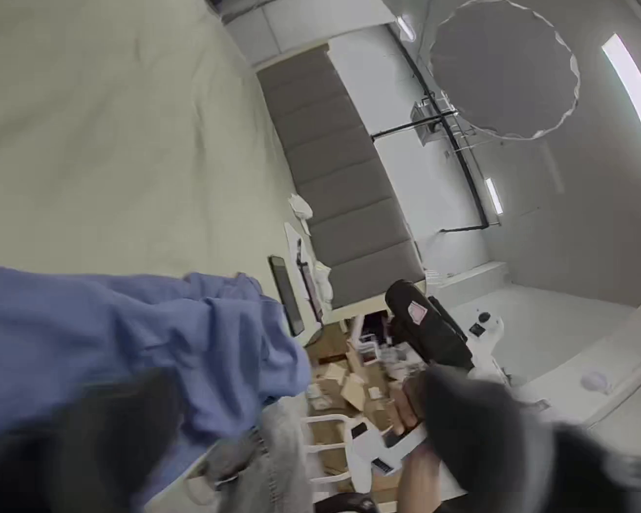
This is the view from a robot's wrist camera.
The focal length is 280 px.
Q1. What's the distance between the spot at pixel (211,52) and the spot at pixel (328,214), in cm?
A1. Estimated: 67.5 cm.

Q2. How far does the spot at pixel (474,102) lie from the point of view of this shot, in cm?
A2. I'd say 114.5 cm.

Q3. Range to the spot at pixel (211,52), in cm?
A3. 61.9 cm from the camera.

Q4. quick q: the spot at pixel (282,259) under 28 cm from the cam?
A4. no

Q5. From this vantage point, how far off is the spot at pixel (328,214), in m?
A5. 1.005 m from the camera.

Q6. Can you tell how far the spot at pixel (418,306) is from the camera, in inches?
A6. 11.0 in or so.

